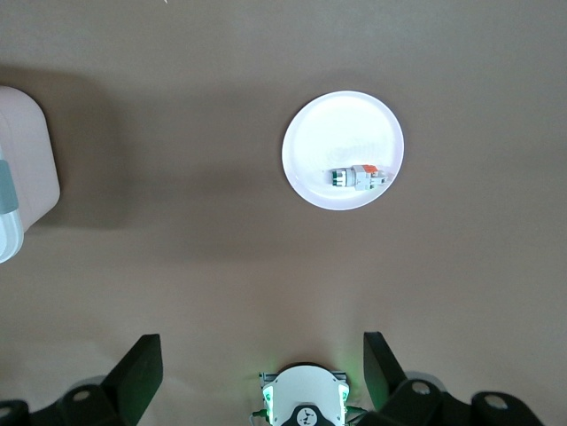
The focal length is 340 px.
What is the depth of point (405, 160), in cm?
54.4
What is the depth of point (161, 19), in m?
0.463
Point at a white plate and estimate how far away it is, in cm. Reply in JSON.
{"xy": [345, 129], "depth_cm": 52.1}
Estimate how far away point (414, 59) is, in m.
0.483
